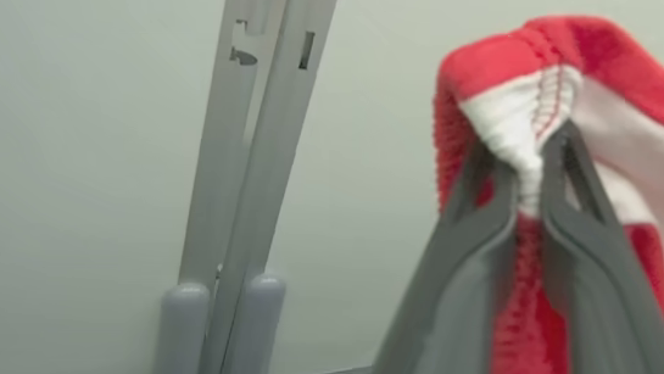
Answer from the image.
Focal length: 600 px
Prompt: Along the camera's depth axis, how much farther is the surface at (x=226, y=319) than the surface at (x=483, y=14)? Answer in a sentence.
Response: It's 143 millimetres farther away.

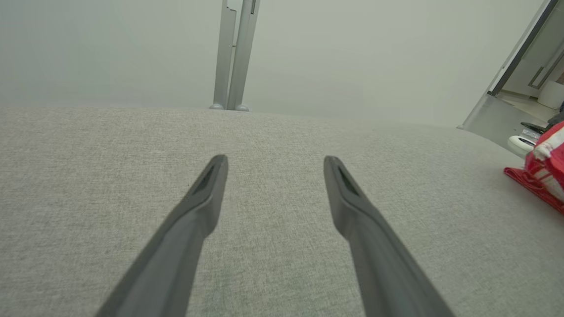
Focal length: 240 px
Prompt: Along the camera's depth axis, how much farther is the surface at (x=502, y=159) than the surface at (x=305, y=274)? Answer in a sentence.
Response: It's 279 millimetres farther away.

